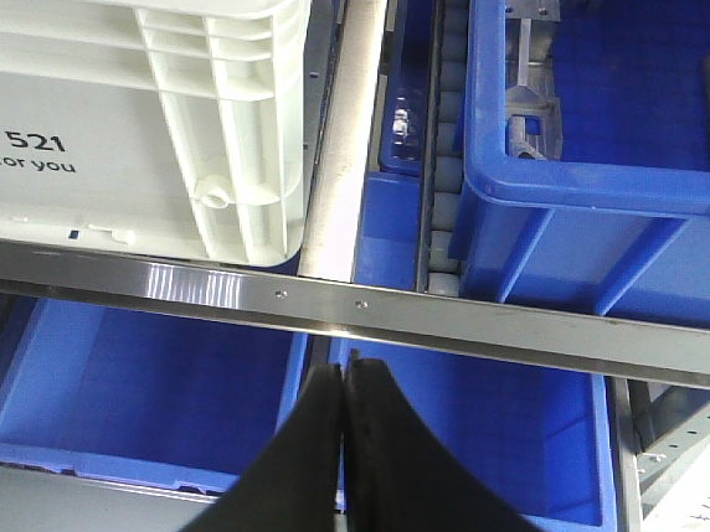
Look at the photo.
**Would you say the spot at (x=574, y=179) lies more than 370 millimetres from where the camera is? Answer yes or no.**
no

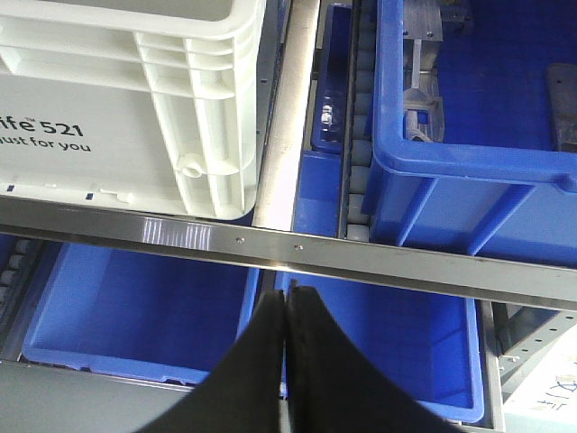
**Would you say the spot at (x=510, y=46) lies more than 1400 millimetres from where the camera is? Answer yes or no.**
no

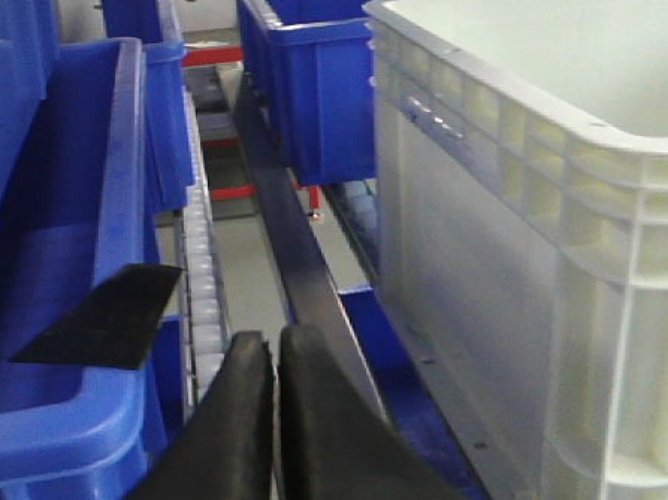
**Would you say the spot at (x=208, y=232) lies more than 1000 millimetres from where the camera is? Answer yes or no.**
no

